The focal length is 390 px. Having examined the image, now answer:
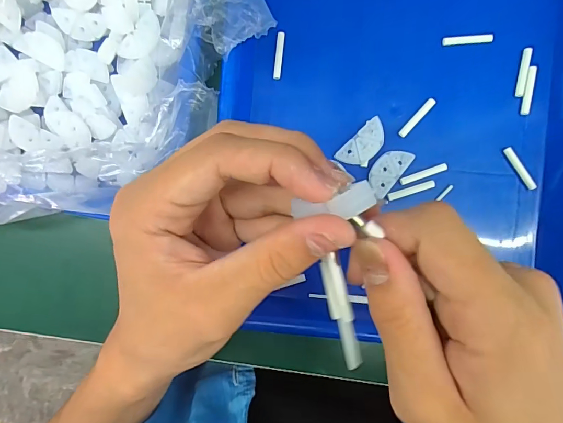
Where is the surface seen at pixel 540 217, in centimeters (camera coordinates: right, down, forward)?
(18.3, 0.4, 28.1)

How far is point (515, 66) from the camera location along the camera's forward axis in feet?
0.926

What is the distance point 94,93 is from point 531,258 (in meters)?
0.338

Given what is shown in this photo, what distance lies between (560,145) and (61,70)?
1.169ft

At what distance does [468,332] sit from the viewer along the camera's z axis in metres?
0.133

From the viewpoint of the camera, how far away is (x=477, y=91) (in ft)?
0.930

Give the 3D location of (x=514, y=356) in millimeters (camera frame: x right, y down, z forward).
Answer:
(74, 46, 126)

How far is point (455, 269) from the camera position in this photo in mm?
133

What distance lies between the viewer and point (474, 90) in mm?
284

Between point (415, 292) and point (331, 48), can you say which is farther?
point (331, 48)

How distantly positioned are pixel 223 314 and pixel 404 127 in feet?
0.678

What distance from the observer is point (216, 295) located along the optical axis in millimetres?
142

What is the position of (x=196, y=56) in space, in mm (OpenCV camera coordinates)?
(-58, -106, 264)

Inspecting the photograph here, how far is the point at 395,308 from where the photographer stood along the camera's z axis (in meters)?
0.141

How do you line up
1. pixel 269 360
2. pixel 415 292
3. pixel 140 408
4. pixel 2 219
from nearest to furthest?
1. pixel 415 292
2. pixel 140 408
3. pixel 2 219
4. pixel 269 360

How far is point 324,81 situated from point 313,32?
0.122 ft

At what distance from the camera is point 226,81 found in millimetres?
269

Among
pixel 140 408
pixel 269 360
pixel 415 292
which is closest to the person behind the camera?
pixel 415 292

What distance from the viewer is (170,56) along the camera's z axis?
0.274 meters

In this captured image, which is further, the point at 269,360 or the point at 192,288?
the point at 269,360

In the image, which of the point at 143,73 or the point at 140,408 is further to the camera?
the point at 143,73

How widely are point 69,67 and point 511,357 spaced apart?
31.4 centimetres

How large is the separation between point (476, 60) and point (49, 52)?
30.9cm
